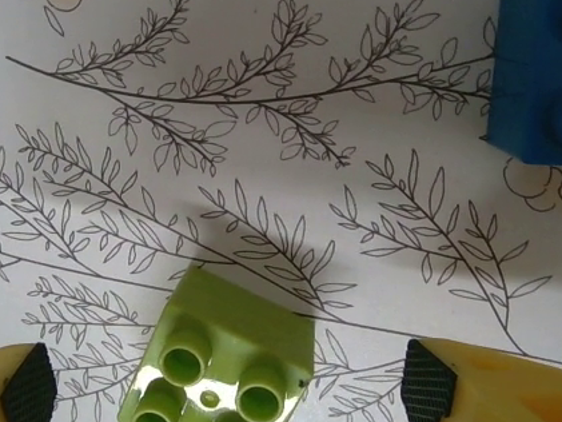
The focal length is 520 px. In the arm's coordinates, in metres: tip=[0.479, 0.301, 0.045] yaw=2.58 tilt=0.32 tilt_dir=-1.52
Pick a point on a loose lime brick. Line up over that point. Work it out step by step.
Loose lime brick: pixel (216, 387)
Spot straight below the gripper: (235, 346)
Gap right in the image ~ -0.004 m
Gap up in the image ~ -0.009 m
Image right, in the arm's axes = (cos(yaw), sin(yaw)) = (cos(2.58), sin(2.58)) = (-0.846, 0.533)
Image up, in the arm's axes = (-sin(yaw), cos(yaw)) = (-0.533, -0.846)
Move = gap right * image right + gap up * image up = -0.004 * (-0.846, 0.533) + (-0.009) * (-0.533, -0.846) = (0.008, 0.005) m
New position = tip + move = (0.479, 0.301) + (0.008, 0.005) = (0.487, 0.306) m
Distance to move = sqrt(0.008**2 + 0.005**2) = 0.009 m
Lined up already (within 0.02 m)? 0.009 < 0.02, so yes
